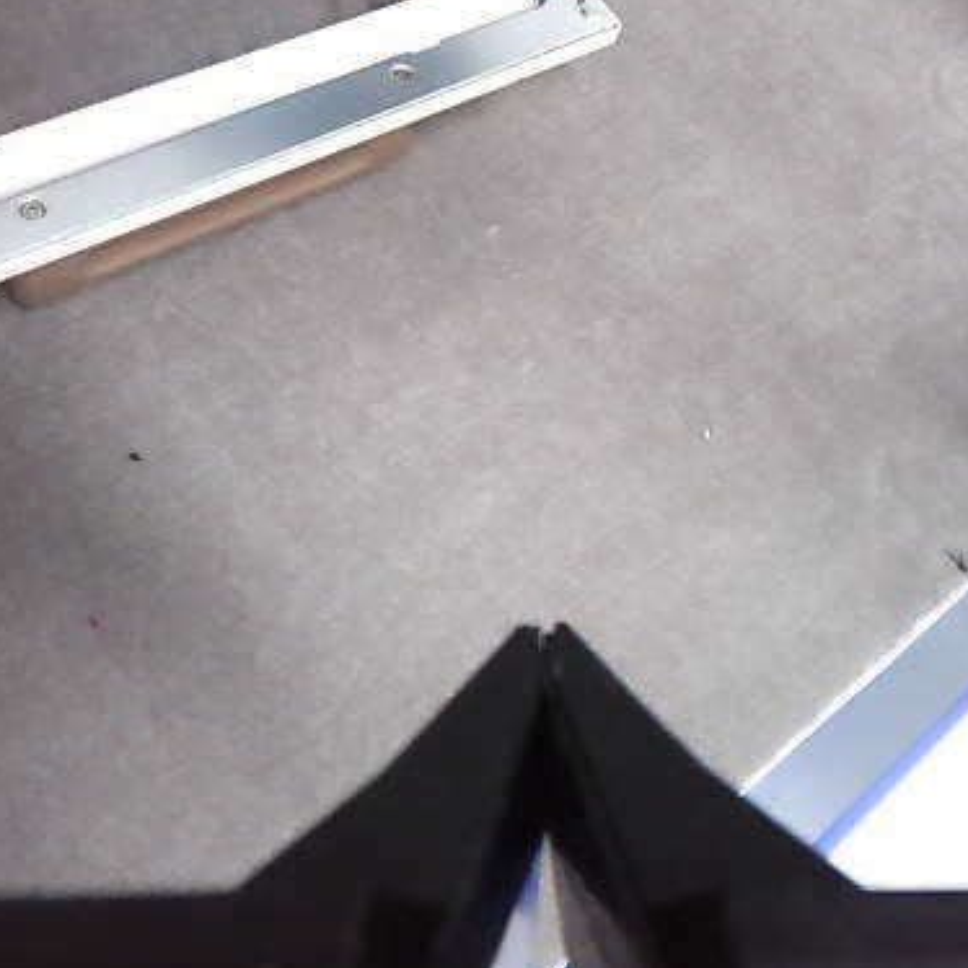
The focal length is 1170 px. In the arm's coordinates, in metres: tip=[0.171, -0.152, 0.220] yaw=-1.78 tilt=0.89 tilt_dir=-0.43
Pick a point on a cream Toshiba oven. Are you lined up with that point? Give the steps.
Cream Toshiba oven: pixel (14, 34)
Going straight down, the gripper lands at: (328, 930)
Offset right in the image ≈ -0.128 m
Offset up in the image ≈ 0.272 m
Image right, in the arm's axes = (cos(yaw), sin(yaw)) = (cos(-1.78), sin(-1.78)) = (-0.208, -0.978)
Image up, in the arm's axes = (-sin(yaw), cos(yaw)) = (0.978, -0.208)
Move = offset right * image right + offset up * image up = -0.128 * (-0.208, -0.978) + 0.272 * (0.978, -0.208) = (0.293, 0.069) m
Target = tip + move = (0.171, -0.152) + (0.293, 0.069) = (0.464, -0.083) m
Distance to move = sqrt(0.293^2 + 0.069^2) = 0.301 m
Lined up (within 0.02 m)? 0.301 >= 0.02, so no
